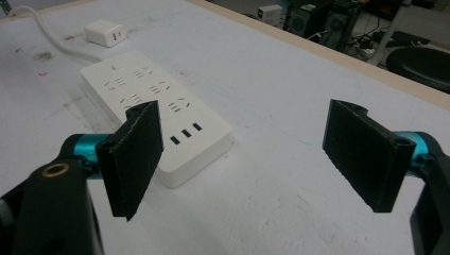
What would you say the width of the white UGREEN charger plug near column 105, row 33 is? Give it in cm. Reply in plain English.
About 4.5 cm across.
